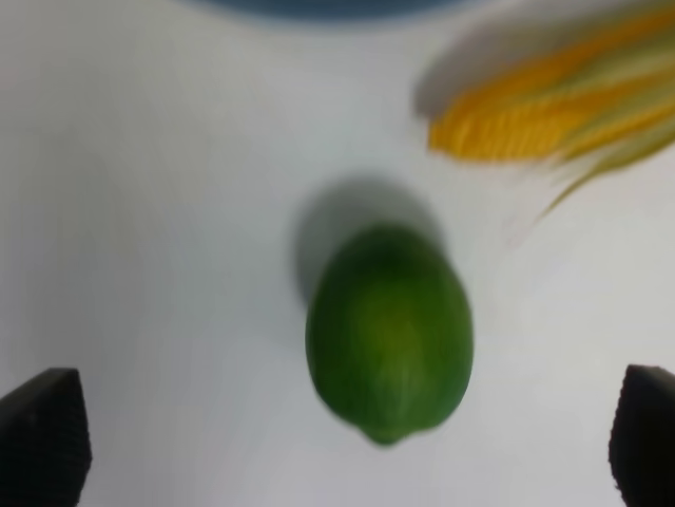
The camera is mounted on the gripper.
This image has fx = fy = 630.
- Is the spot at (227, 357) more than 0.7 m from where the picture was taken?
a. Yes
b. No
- b
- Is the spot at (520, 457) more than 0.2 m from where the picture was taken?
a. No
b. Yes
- b
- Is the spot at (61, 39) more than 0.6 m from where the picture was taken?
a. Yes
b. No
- b
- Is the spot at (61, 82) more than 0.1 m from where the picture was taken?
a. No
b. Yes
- b
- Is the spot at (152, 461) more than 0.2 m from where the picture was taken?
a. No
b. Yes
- b
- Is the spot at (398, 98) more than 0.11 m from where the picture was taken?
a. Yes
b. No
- a
